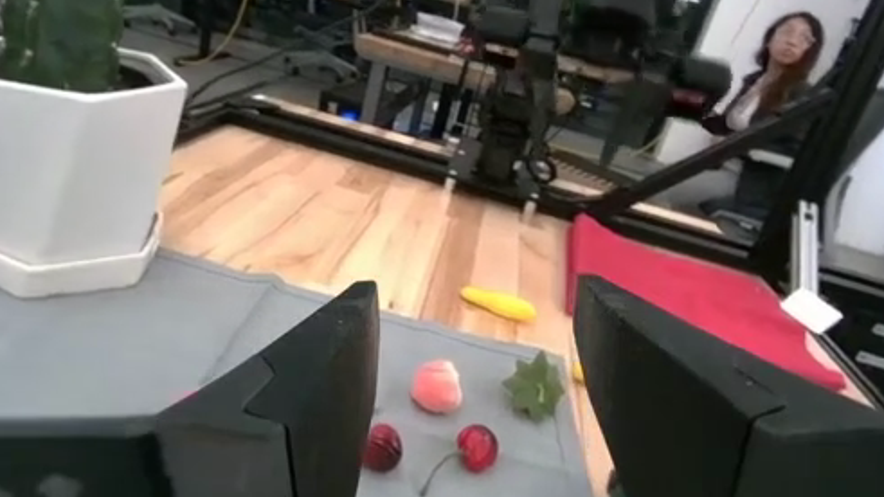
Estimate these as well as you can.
- forward fingertip travel left to the red toy fruit @ (384, 442) (cm): 15
- remaining end effector advance to the white pot @ (56, 153) (cm): 22
- the red toy fruit @ (384, 442) L/R of the gripper: left
- in-plane offset from the gripper axis to the pink fruit @ (436, 388) (cm; count right and down as positive): [0, 17]
- TCP approach distance the pink fruit @ (436, 388) (cm): 20
- lateral move to align with the white pot @ (56, 153) (cm; use signs: + is right): -22
